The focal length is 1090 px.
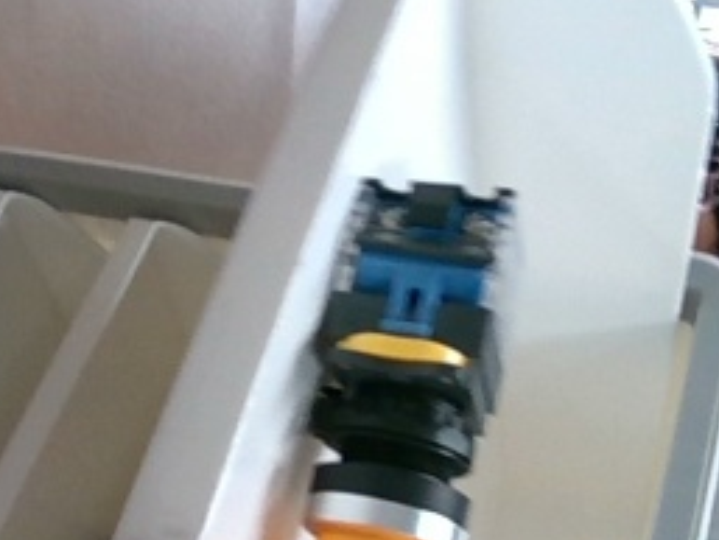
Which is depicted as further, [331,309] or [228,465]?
[331,309]

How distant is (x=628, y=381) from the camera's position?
0.349 meters

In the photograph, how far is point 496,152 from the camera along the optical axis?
0.319 metres

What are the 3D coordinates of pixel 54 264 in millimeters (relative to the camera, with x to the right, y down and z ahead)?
(-123, -2, 428)

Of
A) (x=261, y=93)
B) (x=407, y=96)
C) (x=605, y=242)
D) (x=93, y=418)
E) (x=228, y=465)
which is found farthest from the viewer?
(x=261, y=93)

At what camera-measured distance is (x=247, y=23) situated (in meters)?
0.703

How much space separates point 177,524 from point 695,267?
10.08 inches

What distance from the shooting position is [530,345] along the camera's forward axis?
355 millimetres

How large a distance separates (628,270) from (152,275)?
0.166m

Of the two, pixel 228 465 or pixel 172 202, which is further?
pixel 172 202

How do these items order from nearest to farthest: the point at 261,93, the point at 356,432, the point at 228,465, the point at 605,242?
1. the point at 228,465
2. the point at 356,432
3. the point at 605,242
4. the point at 261,93

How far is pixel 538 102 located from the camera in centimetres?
31.2

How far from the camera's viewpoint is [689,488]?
321 millimetres

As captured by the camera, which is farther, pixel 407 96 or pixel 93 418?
pixel 93 418

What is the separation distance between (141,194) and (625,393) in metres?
0.183

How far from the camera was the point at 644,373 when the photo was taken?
13.80 inches

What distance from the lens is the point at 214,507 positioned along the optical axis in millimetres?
149

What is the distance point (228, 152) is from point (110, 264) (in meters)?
0.334

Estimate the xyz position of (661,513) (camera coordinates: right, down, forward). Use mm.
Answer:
(83, 69, 321)

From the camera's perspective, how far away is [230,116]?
0.707 meters

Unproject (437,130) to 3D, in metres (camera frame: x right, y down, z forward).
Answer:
(0.019, -0.036, 0.288)

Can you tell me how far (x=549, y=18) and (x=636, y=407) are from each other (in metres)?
0.122

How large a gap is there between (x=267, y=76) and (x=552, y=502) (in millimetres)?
488
